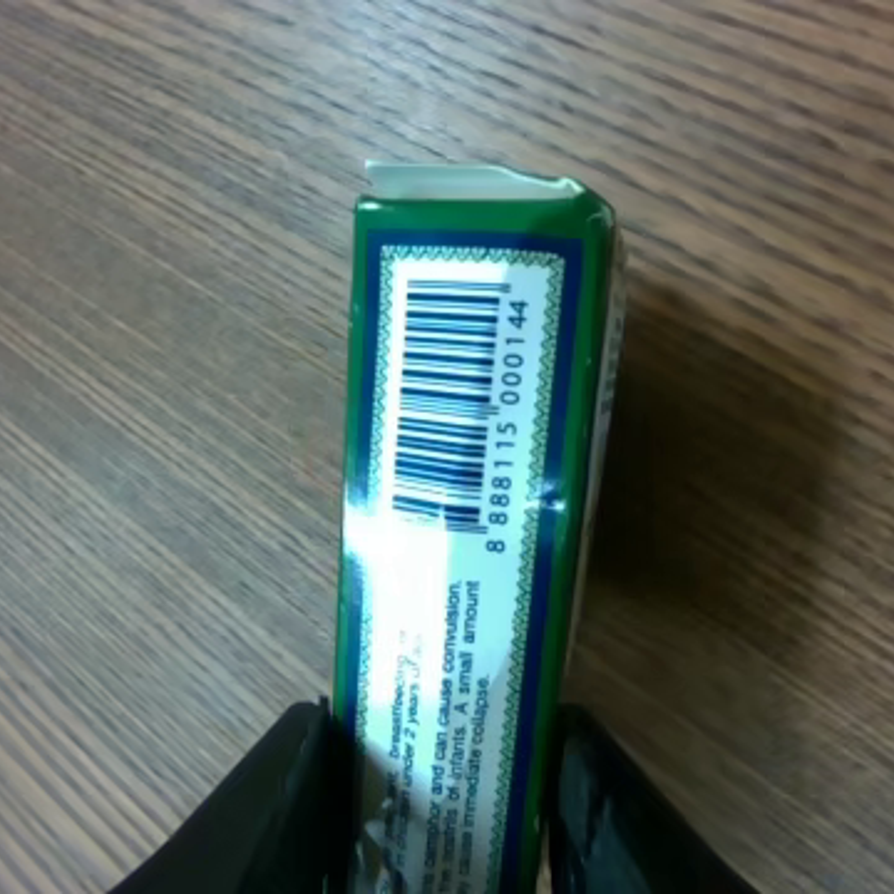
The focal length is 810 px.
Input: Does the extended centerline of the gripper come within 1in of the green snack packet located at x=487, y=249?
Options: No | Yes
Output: No
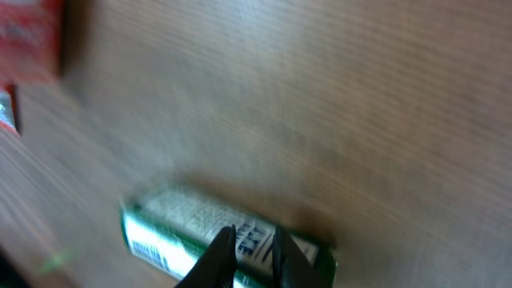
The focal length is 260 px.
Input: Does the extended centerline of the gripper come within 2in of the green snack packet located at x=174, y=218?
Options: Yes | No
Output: Yes
